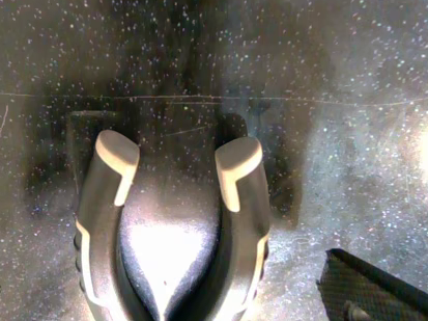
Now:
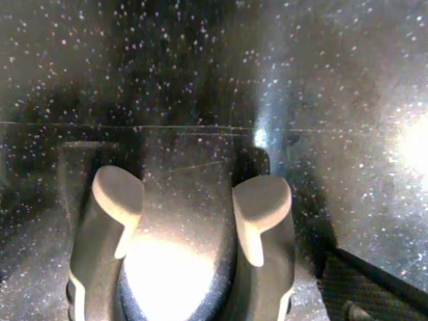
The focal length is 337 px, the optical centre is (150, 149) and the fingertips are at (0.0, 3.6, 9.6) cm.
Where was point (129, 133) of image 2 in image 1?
[125, 103]
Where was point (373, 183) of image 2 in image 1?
[337, 145]
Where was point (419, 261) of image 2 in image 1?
[383, 218]
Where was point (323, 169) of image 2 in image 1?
[293, 133]
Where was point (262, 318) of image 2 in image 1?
[243, 259]
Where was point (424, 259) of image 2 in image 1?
[388, 216]
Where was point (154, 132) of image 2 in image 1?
[147, 102]
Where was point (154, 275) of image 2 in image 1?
[151, 233]
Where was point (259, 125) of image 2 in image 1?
[235, 94]
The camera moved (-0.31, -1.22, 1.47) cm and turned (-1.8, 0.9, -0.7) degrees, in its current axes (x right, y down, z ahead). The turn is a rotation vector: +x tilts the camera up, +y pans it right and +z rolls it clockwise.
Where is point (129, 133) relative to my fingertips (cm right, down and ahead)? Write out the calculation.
In image 1: (125, 103)
Lens distortion: small
Without the rotation = (125, 103) rotated by (1.8, -0.9, 0.7) degrees = (120, 92)
Disparity in y = 92 - 133 = -41 px
Pixels from centre = 92 - 149 = -57 px
Depth = (focal length * move down - pixels from centre * move ahead) / disparity = (337 * (-1.22) - (-57) * 1.47) / (-41) = (-411.14 - (-83.79)) / (-41) = -327.35 / (-41) = 8.0 cm
Right of the camera = (x - centre x) * depth / focal length = (129 - 150) * 8.0 / 337 = -0.5 cm
Down from the camera = (y - centre y) * depth / focal length = (133 - 149) * 8.0 / 337 = -0.4 cm
Offset = (right, down, depth) - fingertips = (-0.5, -0.4, 8.0) - (0.0, 3.6, 9.6) = (-0.5, -4.0, -1.6) cm
Between the fingers? no
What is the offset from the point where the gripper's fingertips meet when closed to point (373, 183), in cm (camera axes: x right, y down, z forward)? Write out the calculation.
In image 1: (337, 145)
Lens distortion: small
Without the rotation = (337, 145) rotated by (1.8, -0.9, 0.7) degrees = (330, 137)
Disparity in y = 137 - 183 = -46 px
Pixels from centre = 137 - 149 = -12 px
Depth = (focal length * move down - pixels from centre * move ahead) / disparity = (337 * (-1.22) - (-12) * 1.47) / (-46) = (-411.14 - (-17.64)) / (-46) = -393.5 / (-46) = 8.6 cm
Right of the camera = (x - centre x) * depth / focal length = (373 - 150) * 8.6 / 337 = 5.7 cm
Down from the camera = (y - centre y) * depth / focal length = (183 - 149) * 8.6 / 337 = 0.9 cm
Offset = (right, down, depth) - fingertips = (5.7, 0.9, 8.6) - (0.0, 3.6, 9.6) = (5.7, -2.7, -1.0) cm
Between the fingers? no
